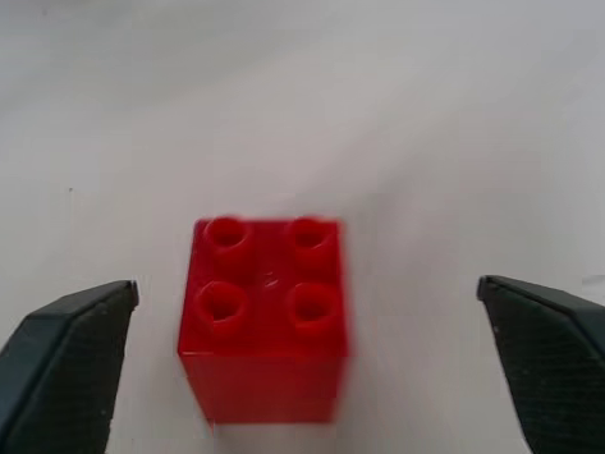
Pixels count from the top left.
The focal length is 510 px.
In three-dimensional space, how far apart are the surface at 297,389 and the surface at 545,320? I need it in centimetres.
5.0
Estimate the true distance between the surface at 490,273 and the surface at 555,345. I need it in centimetres.
6.9
Distance from the surface at 315,267 to the surface at 212,328? I need it in centimetres.
2.6
